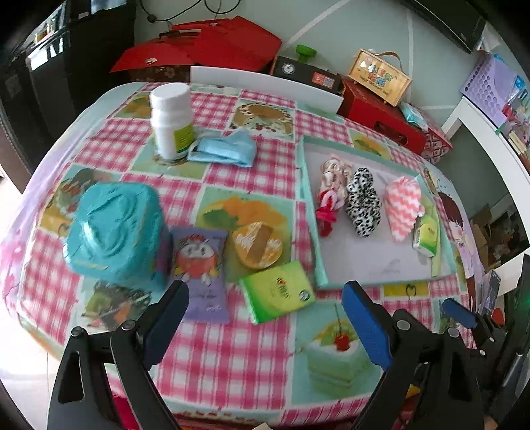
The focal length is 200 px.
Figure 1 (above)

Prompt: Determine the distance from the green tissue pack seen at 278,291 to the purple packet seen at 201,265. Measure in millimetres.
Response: 77 mm.

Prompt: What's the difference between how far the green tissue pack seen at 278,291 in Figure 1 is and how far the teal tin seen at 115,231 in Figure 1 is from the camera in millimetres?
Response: 69 mm.

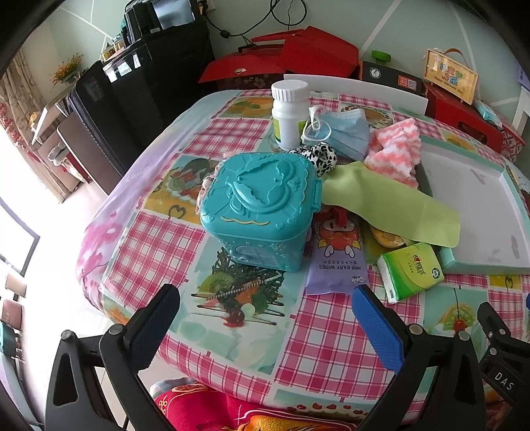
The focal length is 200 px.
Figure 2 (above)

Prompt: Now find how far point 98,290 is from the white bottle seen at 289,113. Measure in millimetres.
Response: 358 mm.

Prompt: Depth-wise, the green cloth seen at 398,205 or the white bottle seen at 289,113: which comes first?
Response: The green cloth.

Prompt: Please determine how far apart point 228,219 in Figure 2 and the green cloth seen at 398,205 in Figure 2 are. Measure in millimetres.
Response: 167 mm.

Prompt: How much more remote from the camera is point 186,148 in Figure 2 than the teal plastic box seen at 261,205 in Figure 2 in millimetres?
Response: 198 mm.

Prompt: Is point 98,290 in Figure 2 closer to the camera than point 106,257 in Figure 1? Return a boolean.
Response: False

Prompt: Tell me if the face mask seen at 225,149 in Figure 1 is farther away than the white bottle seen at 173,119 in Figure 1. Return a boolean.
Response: True

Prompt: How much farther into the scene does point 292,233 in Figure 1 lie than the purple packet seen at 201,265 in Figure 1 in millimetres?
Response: 52 mm.

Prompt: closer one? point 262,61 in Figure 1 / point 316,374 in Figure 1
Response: Point 316,374 in Figure 1.

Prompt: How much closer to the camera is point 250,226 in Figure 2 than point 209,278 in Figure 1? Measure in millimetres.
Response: 57 mm.

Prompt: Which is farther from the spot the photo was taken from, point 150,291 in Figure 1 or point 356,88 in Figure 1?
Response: Point 356,88 in Figure 1.

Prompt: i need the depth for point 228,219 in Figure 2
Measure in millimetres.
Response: 133 mm.

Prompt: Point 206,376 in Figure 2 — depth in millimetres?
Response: 145 mm.

